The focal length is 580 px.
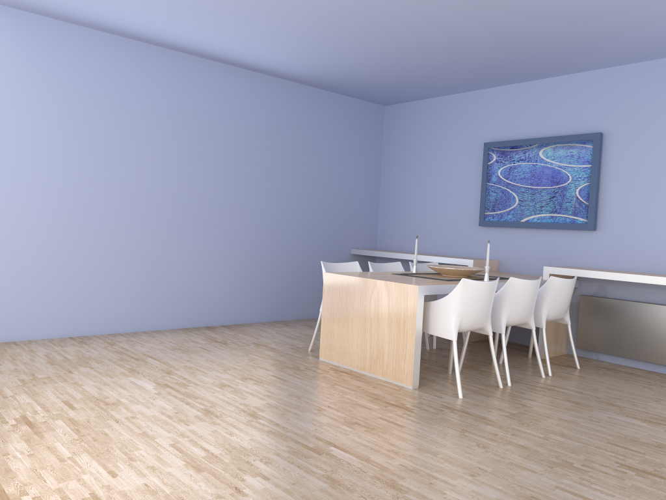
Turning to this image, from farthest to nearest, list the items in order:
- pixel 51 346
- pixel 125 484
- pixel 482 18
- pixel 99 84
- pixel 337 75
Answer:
pixel 337 75
pixel 99 84
pixel 51 346
pixel 482 18
pixel 125 484

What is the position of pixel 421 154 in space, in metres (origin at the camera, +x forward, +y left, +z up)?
(6.99, -1.07, 1.15)

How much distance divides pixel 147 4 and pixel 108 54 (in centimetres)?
95

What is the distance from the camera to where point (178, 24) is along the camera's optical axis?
479 cm

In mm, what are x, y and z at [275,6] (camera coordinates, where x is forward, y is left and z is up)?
(4275, 427, 1805)

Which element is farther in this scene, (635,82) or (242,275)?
(242,275)

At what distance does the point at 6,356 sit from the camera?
4267 millimetres

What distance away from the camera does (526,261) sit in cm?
591

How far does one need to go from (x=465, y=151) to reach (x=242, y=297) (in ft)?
9.74

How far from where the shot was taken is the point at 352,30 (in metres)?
4.72

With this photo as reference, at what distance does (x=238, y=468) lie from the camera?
2533 mm

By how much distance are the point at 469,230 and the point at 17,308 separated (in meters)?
4.51

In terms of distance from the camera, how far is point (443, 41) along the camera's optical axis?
484 centimetres

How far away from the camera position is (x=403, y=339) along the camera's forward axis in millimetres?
4039

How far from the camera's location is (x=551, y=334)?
5.32 meters

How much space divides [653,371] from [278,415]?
3.52 m

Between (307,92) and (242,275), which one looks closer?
(242,275)

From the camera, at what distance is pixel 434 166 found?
682 cm

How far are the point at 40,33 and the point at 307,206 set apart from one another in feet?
10.4

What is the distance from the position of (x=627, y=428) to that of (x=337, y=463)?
1872mm

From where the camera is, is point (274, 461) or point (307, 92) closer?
point (274, 461)

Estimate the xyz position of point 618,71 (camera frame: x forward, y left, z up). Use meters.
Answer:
(5.25, -2.60, 1.62)

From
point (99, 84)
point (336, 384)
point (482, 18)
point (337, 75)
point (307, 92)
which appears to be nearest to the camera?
point (336, 384)
